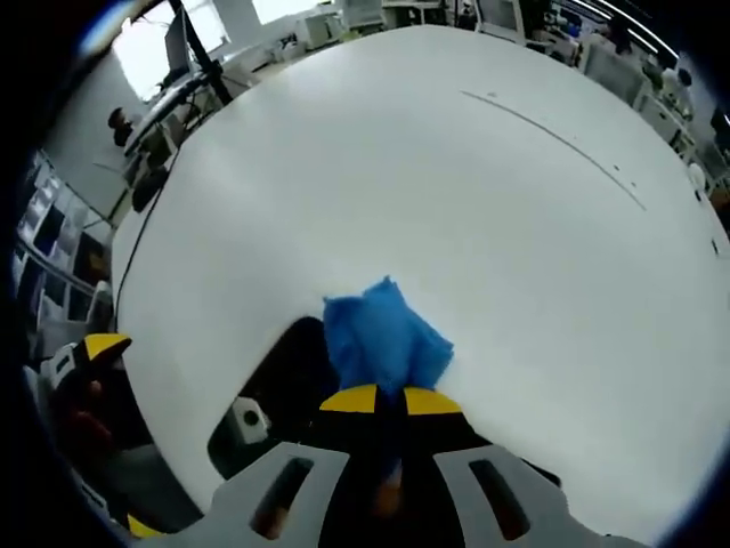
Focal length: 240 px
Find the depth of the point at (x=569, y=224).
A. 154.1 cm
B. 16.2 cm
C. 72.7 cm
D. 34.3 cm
B. 16.2 cm
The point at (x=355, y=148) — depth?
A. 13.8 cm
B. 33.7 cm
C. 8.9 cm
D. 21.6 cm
D. 21.6 cm
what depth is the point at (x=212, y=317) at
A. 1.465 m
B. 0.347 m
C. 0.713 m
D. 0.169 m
D. 0.169 m
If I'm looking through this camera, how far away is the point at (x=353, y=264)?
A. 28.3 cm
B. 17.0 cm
B. 17.0 cm
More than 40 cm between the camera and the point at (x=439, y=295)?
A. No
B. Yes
A. No
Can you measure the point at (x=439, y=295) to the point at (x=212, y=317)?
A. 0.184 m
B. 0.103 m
A. 0.184 m
